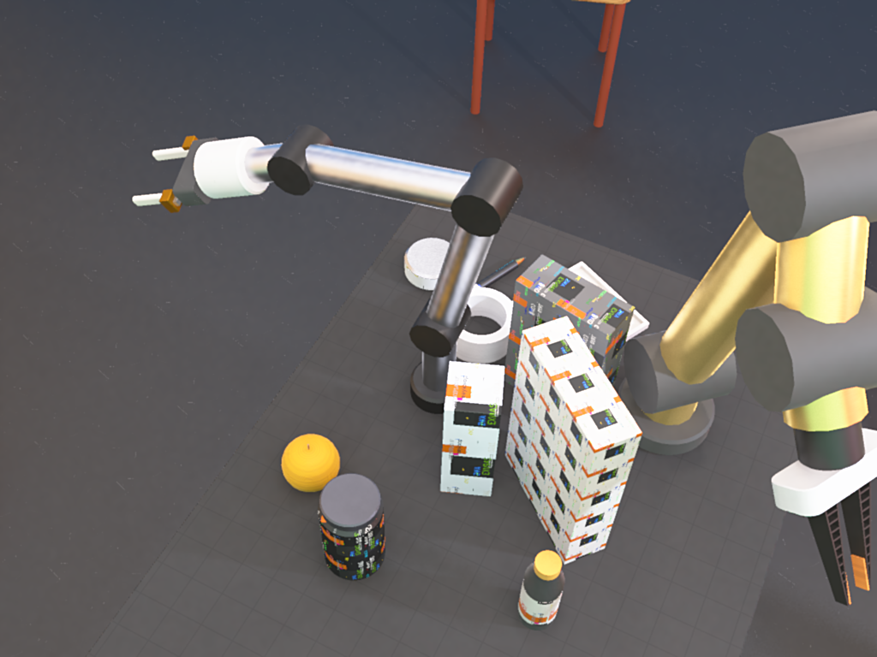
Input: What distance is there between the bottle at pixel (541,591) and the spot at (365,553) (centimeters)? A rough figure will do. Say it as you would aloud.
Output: twenty-one centimetres
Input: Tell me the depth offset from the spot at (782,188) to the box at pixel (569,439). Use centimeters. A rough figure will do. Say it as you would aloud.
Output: twenty-two centimetres
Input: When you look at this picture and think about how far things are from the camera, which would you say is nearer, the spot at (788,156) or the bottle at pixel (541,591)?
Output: the spot at (788,156)
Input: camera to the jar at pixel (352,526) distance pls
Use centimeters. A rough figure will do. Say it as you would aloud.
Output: one hundred sixteen centimetres
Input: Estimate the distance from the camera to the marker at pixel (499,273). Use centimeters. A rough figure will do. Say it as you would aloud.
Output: one hundred fifty-eight centimetres
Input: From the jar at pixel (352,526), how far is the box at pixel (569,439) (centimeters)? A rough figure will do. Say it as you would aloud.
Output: twenty-six centimetres
